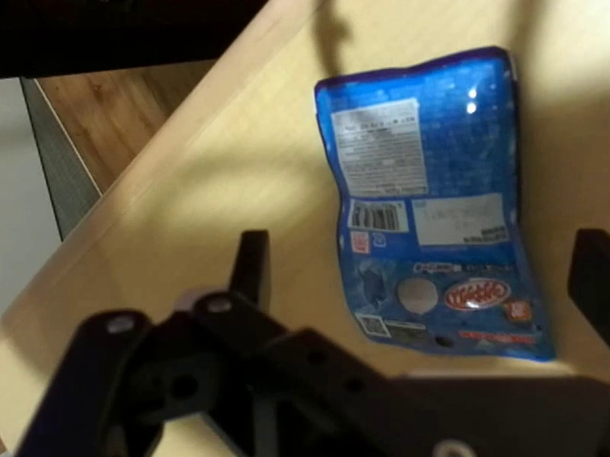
Query: How big is the blue packet along its longest side? Use mm. Roughly is fine. Just the number.
Result: 117
Query: distance from camera to the blue packet? Use mm. Roughly is fine. Just the number.
Result: 201
